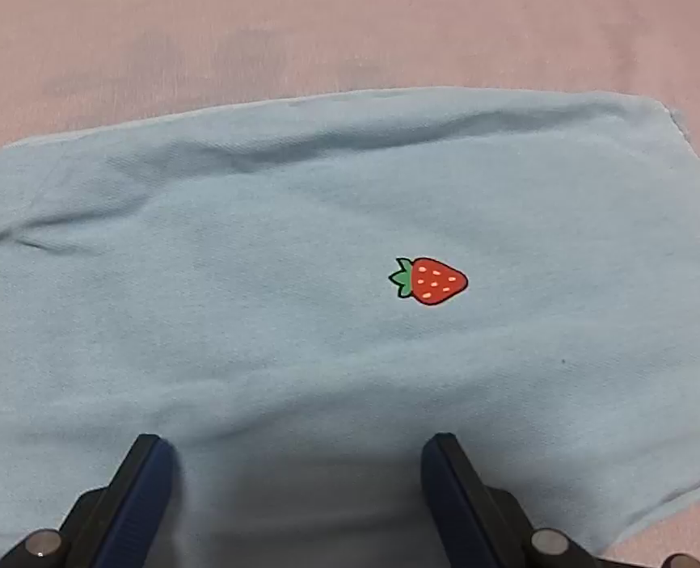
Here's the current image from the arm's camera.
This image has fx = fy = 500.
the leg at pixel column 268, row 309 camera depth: 13 cm
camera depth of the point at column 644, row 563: 11 cm
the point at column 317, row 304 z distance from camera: 13 cm
